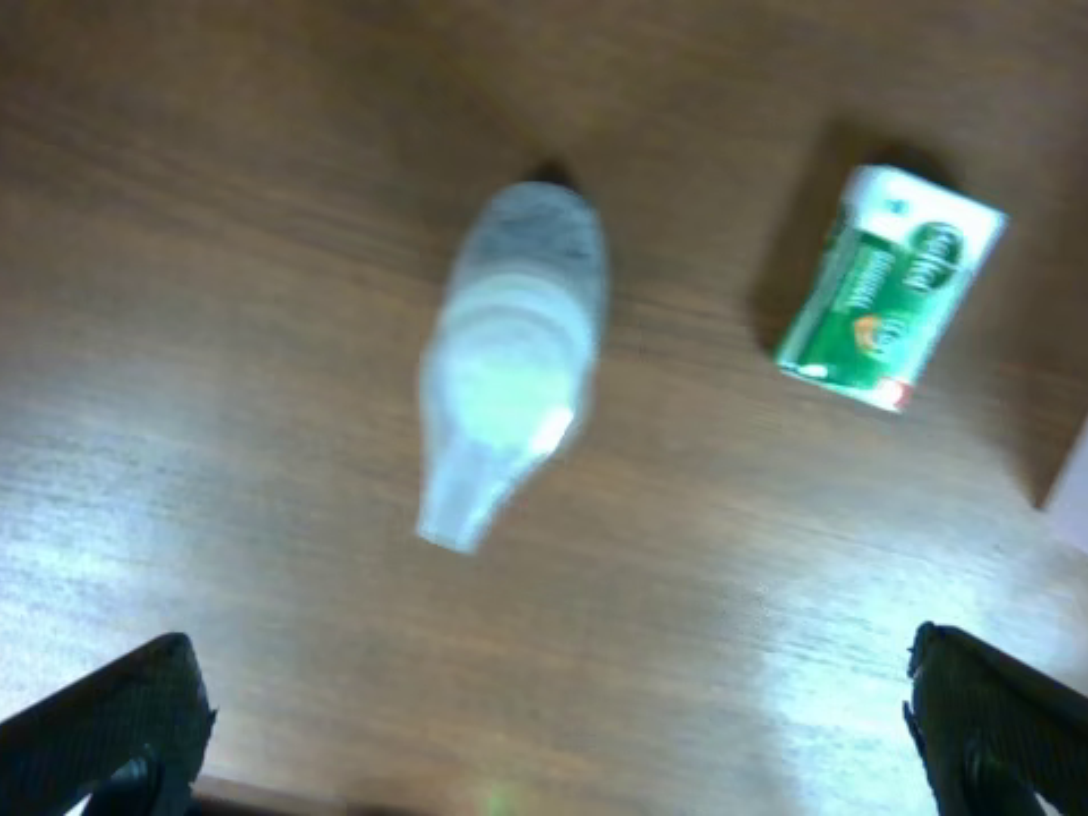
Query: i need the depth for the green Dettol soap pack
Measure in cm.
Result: 28.2 cm.
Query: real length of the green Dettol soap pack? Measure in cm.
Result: 8.6 cm.
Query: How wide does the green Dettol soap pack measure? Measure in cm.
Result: 5.7 cm.
